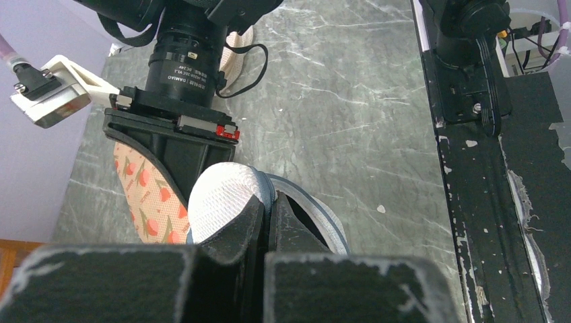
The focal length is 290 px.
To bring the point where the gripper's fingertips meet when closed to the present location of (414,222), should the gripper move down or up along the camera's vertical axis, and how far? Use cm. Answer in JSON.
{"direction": "down", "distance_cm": 5.1}

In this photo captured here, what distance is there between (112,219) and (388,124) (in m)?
0.499

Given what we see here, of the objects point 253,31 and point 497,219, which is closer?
point 497,219

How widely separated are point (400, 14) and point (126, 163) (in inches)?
20.43

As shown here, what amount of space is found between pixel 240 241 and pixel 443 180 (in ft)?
1.074

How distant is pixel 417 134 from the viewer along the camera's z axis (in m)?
0.369

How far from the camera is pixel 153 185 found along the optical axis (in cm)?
46.9

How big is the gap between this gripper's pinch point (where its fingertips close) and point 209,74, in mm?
145

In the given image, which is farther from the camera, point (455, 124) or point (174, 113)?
point (455, 124)

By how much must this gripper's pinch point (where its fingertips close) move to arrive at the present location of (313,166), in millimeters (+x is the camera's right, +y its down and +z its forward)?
(46, -13, 260)

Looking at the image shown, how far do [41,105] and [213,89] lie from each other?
0.402ft

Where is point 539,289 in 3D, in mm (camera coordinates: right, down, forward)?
(242, 120, 273)

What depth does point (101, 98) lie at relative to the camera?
0.217 m

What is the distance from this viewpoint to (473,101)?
1.137 feet

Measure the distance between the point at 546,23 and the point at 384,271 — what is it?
48.3 centimetres

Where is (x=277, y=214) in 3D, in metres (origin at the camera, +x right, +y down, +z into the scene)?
(-0.003, 0.019, 0.107)

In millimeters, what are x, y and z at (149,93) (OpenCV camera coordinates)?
(-99, -51, 212)

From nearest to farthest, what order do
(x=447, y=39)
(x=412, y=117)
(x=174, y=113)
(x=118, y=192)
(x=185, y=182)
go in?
(x=174, y=113) < (x=185, y=182) < (x=447, y=39) < (x=412, y=117) < (x=118, y=192)

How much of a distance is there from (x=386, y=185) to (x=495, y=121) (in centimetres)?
14.0

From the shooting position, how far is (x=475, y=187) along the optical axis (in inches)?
12.73

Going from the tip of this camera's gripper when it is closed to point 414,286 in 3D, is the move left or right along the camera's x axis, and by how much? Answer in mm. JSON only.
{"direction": "right", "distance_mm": 20}

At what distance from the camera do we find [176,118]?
0.766 ft

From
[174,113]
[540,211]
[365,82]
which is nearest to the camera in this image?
[174,113]

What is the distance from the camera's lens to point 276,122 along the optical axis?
1.512ft

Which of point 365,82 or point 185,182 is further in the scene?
point 365,82

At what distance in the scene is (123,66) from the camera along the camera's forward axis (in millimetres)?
692

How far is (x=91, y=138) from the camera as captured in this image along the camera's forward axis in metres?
0.639
